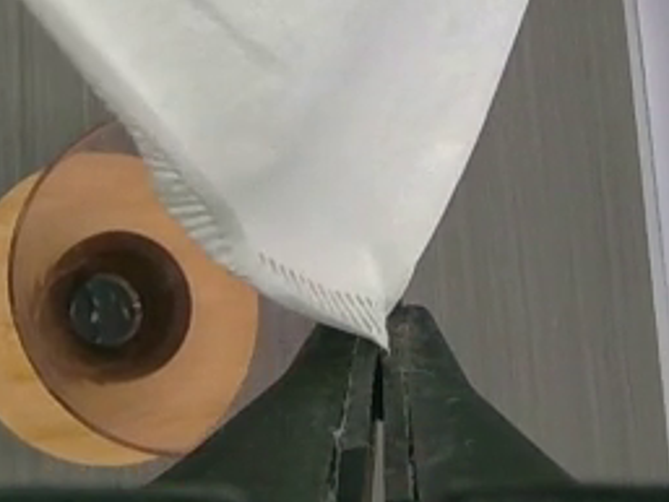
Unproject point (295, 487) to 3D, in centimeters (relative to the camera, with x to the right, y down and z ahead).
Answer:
(-0.3, 1.8, 8.0)

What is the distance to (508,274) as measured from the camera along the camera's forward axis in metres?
0.696

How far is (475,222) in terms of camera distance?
686 mm

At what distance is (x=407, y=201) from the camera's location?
0.143 m

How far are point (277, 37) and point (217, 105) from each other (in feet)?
0.036

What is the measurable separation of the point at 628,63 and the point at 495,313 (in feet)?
0.831

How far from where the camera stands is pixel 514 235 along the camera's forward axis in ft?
2.309

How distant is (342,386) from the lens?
107 millimetres

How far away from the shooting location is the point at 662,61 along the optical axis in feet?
2.650

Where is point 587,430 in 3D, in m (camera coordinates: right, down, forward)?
(0.178, 0.126, 0.715)

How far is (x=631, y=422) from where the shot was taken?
740mm

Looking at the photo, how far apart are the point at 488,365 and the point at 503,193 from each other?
12.0 centimetres

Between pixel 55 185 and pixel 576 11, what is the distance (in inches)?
19.90

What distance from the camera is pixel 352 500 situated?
84 millimetres

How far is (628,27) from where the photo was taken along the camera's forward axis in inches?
31.51

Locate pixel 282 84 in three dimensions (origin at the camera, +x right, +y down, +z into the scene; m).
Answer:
(-0.006, -0.020, 0.122)
